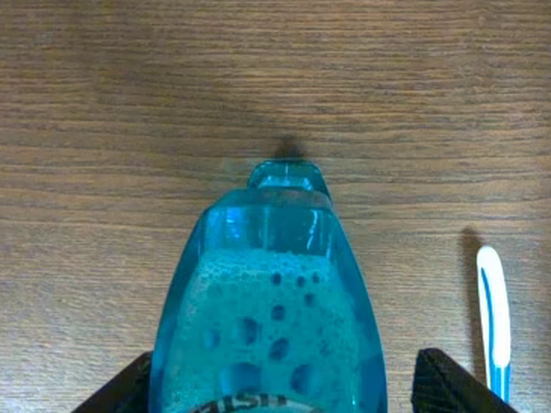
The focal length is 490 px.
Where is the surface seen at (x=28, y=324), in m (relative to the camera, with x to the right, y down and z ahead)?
(-0.110, 0.052, 0.222)

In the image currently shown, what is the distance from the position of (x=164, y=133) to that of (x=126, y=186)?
28mm

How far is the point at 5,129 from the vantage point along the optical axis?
210 mm

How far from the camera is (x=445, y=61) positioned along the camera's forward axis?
19.2cm

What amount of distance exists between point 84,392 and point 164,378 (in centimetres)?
17.2

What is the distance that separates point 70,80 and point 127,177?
0.046 metres

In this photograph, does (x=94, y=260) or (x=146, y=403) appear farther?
(x=94, y=260)

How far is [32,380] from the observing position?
226 millimetres

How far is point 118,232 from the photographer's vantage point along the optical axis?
21.3 centimetres

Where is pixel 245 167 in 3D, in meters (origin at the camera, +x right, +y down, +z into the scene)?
(-0.012, -0.016, 0.204)

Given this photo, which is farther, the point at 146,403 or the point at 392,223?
the point at 392,223

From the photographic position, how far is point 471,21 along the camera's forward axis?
18.9 cm

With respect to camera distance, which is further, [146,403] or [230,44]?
[230,44]

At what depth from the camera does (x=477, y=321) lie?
20.6cm

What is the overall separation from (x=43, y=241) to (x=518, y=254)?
20.2 cm

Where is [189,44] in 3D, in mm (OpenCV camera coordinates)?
(-34, -65, 199)

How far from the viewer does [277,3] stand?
0.194 metres

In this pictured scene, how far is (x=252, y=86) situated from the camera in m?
0.200

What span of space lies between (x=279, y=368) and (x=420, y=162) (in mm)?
144

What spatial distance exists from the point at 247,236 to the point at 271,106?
12.6 centimetres

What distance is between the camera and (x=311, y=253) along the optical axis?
3.25 inches
